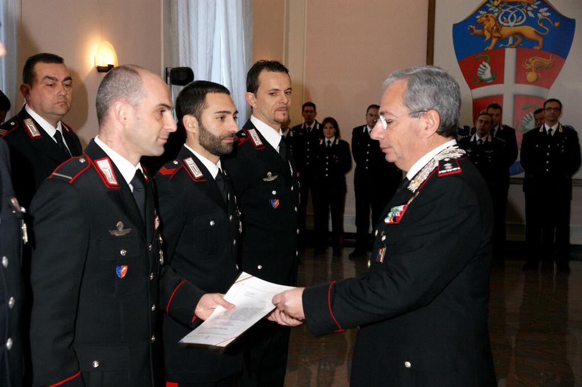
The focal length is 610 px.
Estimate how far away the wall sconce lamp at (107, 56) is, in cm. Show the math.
Edge pixels: (105, 40), (105, 73)
Actual size ≈ 26.9 cm
Apparent size = 73 - 40 = 33 px
Depth = focal length · actual size / apparent size = 610 · 26.9 / 33 = 497.2 cm
